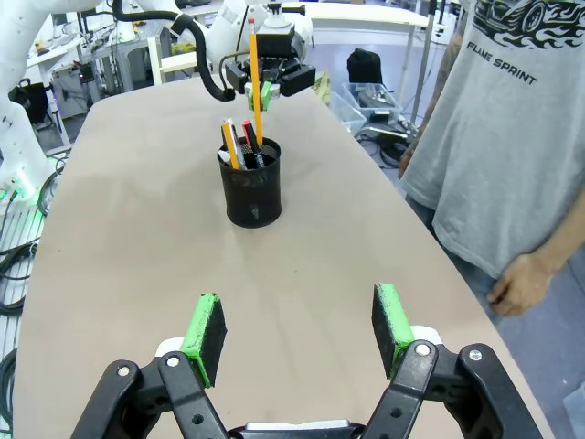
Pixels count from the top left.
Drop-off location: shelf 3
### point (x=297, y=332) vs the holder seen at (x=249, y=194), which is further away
The holder seen at (x=249, y=194)

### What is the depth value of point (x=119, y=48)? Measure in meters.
Around 1.768 m

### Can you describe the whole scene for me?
You are looking along a tan tabletop with a black holder full of writing tools on it, and your open gripper with green-edged pads is in the foreground. At the far end, a white robot arm has its gripper by a tall yellow pencil. A person in a grey T-shirt stands to the right, and the room behind holds more tables, cables and equipment.

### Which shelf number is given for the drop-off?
The drop-off is shelf 3.

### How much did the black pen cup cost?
Can't tell from the photo.

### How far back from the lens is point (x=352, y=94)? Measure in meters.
Around 2.574 m

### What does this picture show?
A black cup of pens and pencils stands on a tan table, with your gripper in front, another robot arm behind it and a person standing to the right.

